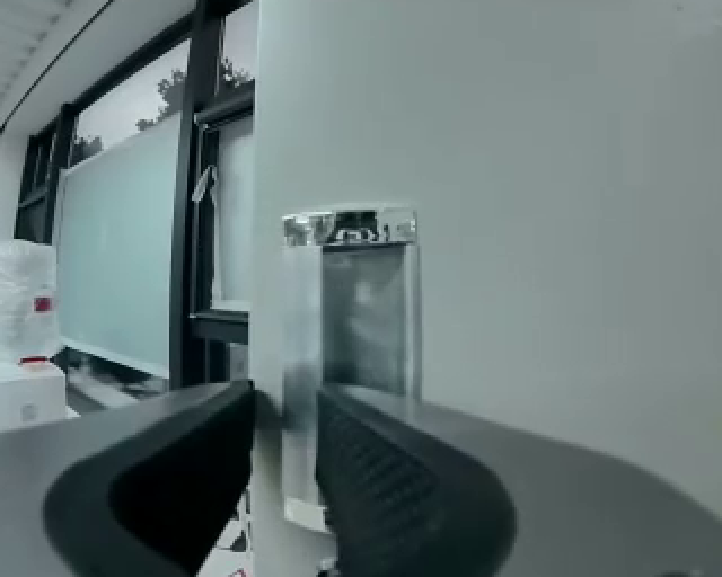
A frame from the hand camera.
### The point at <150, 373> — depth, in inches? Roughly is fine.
55

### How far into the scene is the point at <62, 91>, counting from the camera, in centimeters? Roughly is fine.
164

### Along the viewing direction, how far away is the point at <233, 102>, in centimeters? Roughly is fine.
107

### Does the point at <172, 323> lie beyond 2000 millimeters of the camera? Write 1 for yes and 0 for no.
0

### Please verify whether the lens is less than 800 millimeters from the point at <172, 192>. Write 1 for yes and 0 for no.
0

